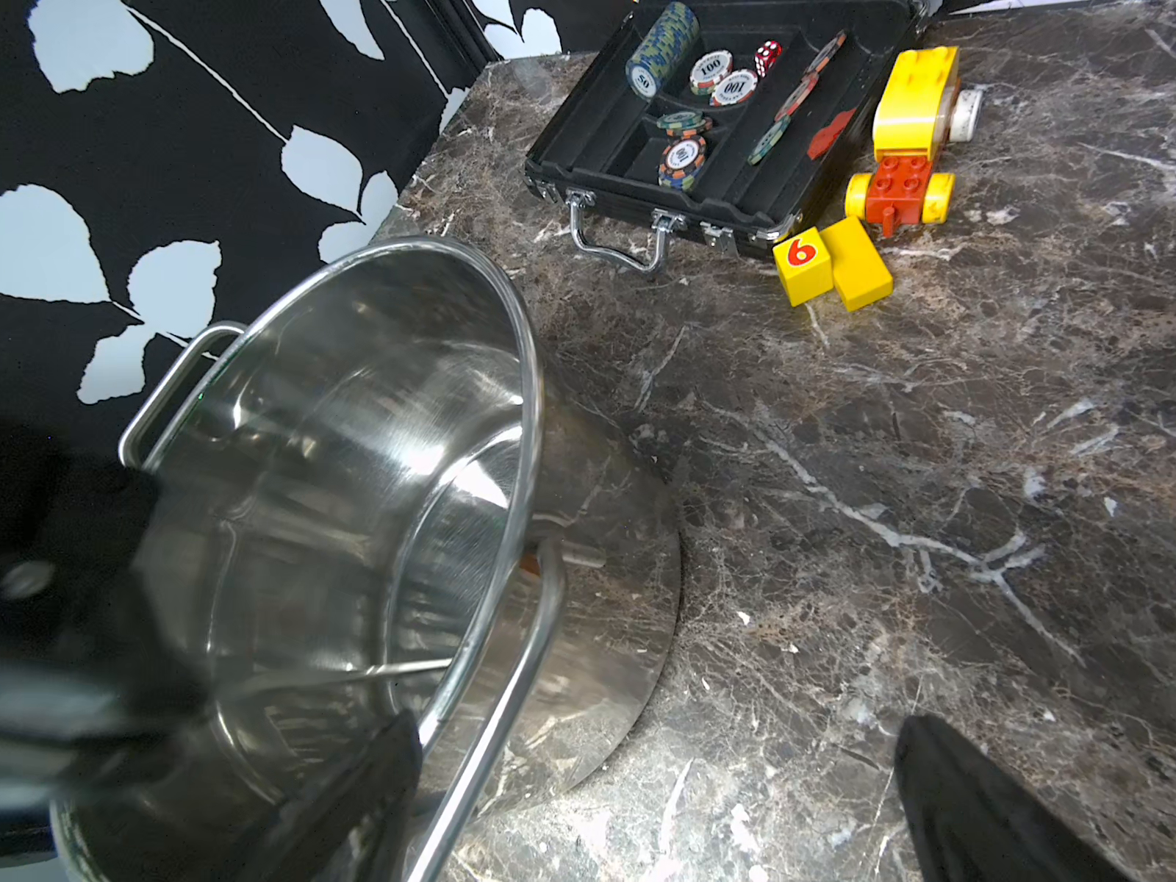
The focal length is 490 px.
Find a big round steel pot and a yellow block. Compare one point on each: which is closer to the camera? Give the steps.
Big round steel pot: pixel (405, 509), depth ≈ 35.6 cm
Yellow block: pixel (861, 273), depth ≈ 31.3 cm
Depths: 31.3 < 35.6
Answer: yellow block
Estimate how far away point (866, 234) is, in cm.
32.0
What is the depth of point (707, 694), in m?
0.272
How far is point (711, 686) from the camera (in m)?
0.273
